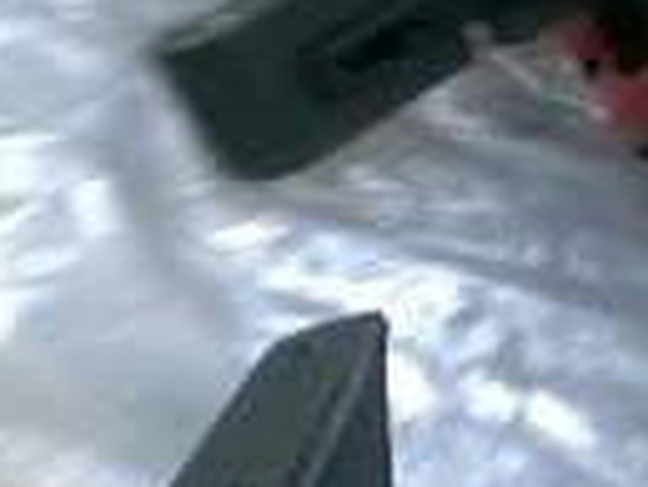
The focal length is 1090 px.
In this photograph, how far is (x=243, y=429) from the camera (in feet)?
0.255

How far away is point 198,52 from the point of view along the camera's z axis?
0.151m

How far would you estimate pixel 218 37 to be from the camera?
0.151 m

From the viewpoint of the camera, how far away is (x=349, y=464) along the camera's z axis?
0.082m

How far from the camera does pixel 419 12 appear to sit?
0.150m
